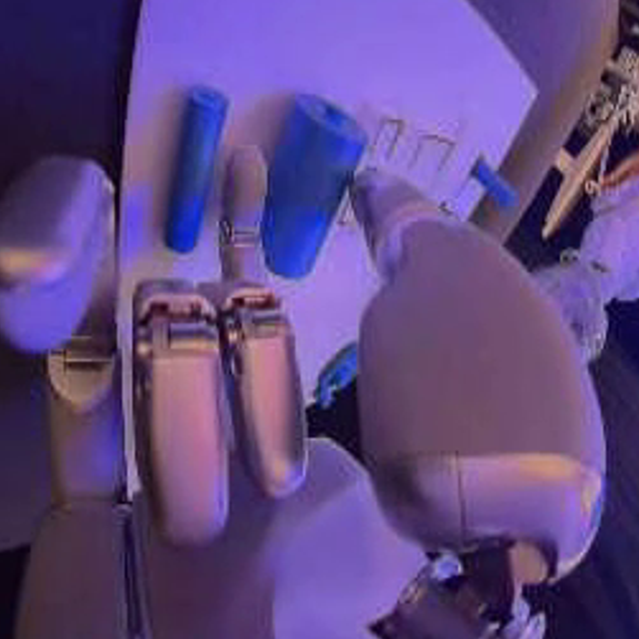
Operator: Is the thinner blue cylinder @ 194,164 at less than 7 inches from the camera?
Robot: Yes.
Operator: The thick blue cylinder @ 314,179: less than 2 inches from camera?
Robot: No.
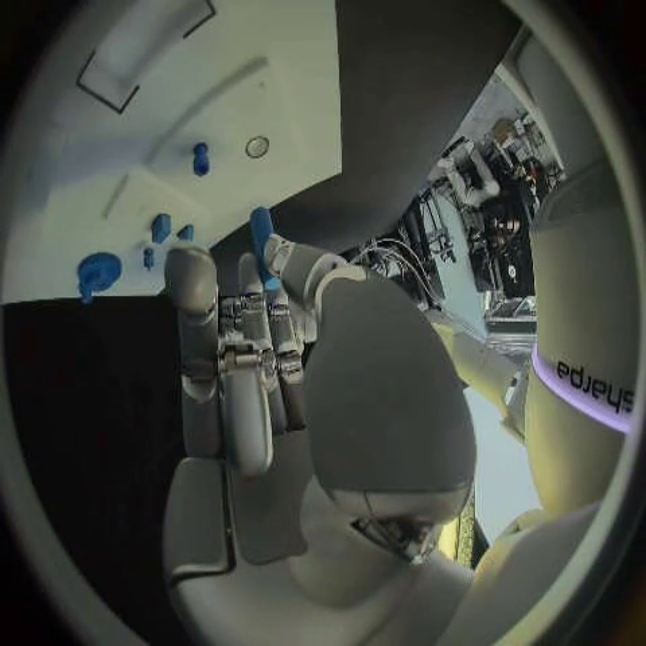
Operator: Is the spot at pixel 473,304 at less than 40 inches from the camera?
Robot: No.
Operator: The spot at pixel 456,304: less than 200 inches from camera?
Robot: Yes.
